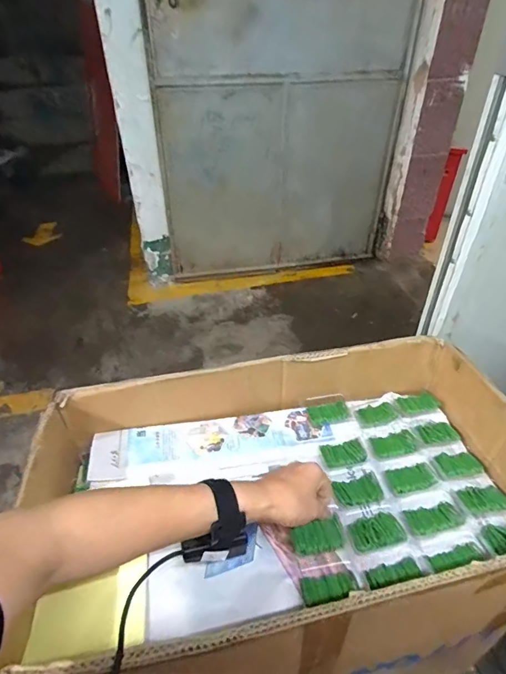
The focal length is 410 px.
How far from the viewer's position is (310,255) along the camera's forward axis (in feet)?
7.29

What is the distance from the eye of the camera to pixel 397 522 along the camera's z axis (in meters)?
0.51

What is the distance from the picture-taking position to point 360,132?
1.93 metres

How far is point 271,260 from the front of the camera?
2.20 meters

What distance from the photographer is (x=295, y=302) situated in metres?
2.39

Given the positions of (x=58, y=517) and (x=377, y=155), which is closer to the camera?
(x=58, y=517)

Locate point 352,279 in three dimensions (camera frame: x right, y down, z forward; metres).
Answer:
(0.572, -0.330, 2.360)

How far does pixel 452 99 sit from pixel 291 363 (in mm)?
1829

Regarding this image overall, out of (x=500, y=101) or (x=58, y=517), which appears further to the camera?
(x=500, y=101)

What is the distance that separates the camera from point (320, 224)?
7.107 ft

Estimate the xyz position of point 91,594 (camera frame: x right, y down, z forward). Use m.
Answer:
(-0.175, 0.278, 0.444)

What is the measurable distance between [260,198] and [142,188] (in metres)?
0.56

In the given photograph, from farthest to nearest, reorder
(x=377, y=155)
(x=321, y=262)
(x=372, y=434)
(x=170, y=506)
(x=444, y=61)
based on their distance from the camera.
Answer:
(x=321, y=262)
(x=377, y=155)
(x=444, y=61)
(x=372, y=434)
(x=170, y=506)

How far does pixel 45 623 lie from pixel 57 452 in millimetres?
215

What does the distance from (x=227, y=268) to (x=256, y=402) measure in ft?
5.02

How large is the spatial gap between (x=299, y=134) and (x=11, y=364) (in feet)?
5.18

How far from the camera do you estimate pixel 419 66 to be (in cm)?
176.8

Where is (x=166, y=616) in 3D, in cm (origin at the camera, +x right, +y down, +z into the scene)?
(-9.0, 29.2, 43.0)

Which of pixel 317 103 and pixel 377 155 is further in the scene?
pixel 377 155

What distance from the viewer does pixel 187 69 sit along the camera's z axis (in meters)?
1.58

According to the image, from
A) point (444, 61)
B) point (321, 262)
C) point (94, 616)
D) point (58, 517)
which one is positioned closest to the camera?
point (58, 517)

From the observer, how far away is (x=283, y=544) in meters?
0.49

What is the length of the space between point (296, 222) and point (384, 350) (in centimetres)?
161.8
